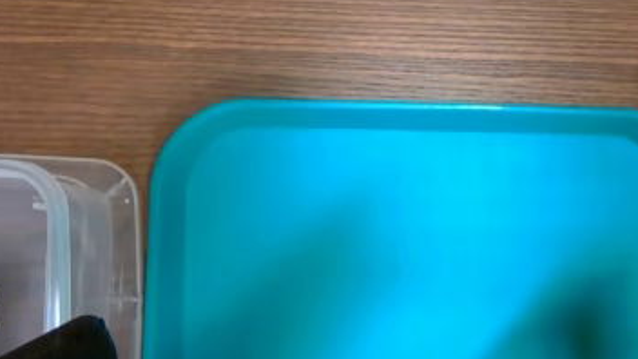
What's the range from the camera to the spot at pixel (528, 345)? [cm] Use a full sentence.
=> From the look of it, the spot at pixel (528, 345) is 32.2cm from the camera.
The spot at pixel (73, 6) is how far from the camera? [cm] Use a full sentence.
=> From the viewpoint of this photo, the spot at pixel (73, 6) is 32.0cm away.
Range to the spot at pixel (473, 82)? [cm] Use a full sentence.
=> The depth at the spot at pixel (473, 82) is 32.5cm.
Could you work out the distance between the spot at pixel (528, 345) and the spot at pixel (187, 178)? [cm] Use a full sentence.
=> The straight-line distance between the spot at pixel (528, 345) and the spot at pixel (187, 178) is 20.6cm.
